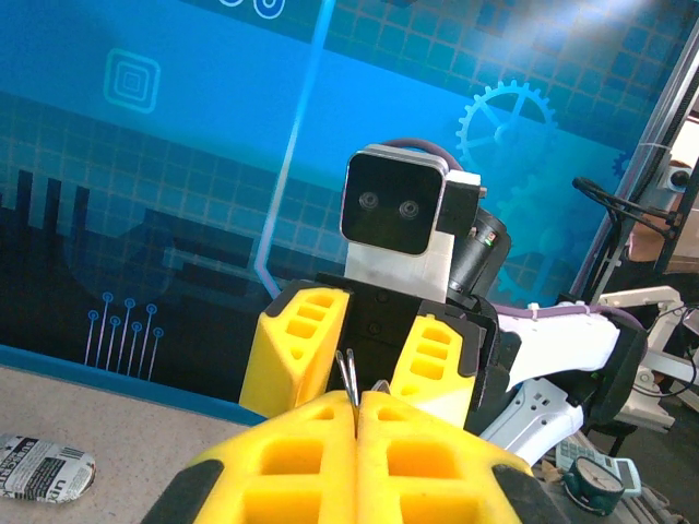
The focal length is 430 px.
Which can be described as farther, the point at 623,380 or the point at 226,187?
the point at 226,187

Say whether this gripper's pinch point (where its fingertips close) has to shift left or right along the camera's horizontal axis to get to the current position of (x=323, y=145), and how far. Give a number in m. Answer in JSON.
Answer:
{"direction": "left", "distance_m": 0.040}

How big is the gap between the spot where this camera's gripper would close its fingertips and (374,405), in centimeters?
1.3

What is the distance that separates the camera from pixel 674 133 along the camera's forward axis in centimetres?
61.5

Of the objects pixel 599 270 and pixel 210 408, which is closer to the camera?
pixel 599 270

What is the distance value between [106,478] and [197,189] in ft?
1.348

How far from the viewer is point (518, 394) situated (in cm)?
47.2

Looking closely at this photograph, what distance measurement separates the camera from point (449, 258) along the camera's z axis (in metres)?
0.203

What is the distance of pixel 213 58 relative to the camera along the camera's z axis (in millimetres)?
602

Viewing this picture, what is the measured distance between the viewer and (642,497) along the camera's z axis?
0.815 m

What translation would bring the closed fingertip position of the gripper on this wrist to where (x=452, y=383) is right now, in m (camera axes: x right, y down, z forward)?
(0.031, 0.004, 0.039)

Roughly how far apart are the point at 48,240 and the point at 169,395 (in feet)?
1.046

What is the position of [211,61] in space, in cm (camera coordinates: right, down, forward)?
(-19.7, -28.5, 60.3)

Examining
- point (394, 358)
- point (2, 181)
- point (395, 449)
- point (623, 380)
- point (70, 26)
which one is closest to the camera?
point (395, 449)

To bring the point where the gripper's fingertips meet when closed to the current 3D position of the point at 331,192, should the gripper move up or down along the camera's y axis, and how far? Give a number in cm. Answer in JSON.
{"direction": "up", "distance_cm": 14.0}

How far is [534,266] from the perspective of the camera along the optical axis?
70.2 cm

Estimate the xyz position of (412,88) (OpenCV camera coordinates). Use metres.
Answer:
(0.092, -0.252, 0.619)

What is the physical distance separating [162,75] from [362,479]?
0.679 meters

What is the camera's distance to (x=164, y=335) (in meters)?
0.721

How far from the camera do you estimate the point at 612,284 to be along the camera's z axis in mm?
687

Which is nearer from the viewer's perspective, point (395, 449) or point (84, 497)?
point (395, 449)

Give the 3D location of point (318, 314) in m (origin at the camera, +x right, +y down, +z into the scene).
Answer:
(-0.012, 0.020, 0.160)

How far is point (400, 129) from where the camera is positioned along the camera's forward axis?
2.084 ft

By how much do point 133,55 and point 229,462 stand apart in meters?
0.688

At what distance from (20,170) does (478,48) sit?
2.323 feet

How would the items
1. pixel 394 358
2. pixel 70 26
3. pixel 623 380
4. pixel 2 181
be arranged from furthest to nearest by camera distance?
pixel 2 181 → pixel 70 26 → pixel 623 380 → pixel 394 358

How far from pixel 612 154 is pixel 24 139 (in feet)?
2.927
